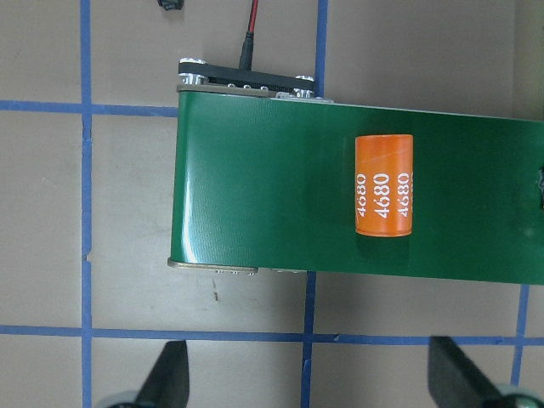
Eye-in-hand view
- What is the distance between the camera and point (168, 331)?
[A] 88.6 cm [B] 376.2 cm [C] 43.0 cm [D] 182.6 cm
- C
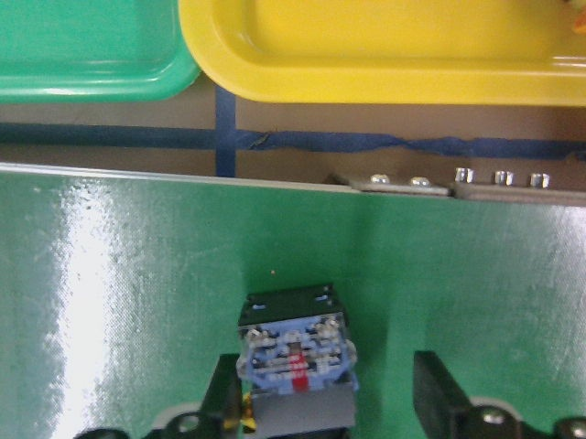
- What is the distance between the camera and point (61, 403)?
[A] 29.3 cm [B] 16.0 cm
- B
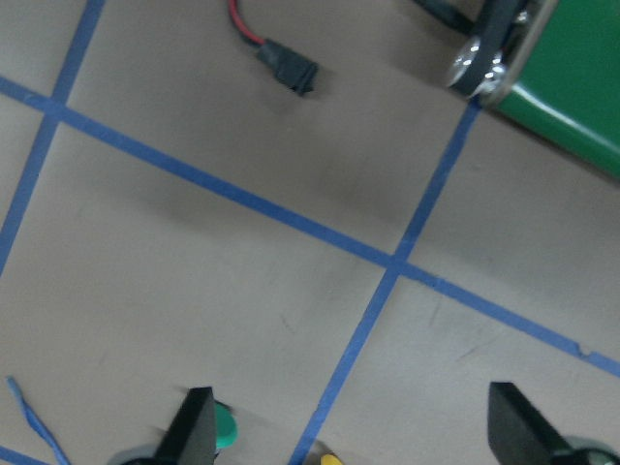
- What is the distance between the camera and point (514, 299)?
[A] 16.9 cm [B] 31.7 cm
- B
